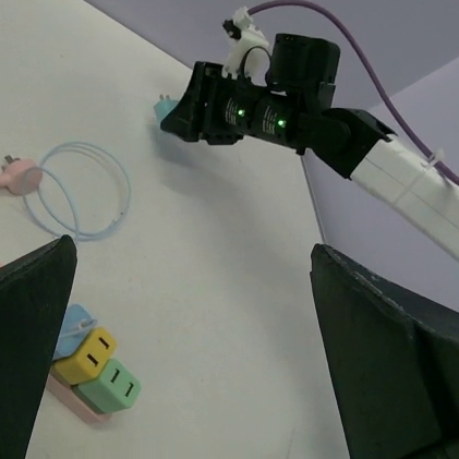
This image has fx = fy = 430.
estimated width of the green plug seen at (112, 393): 0.048 metres
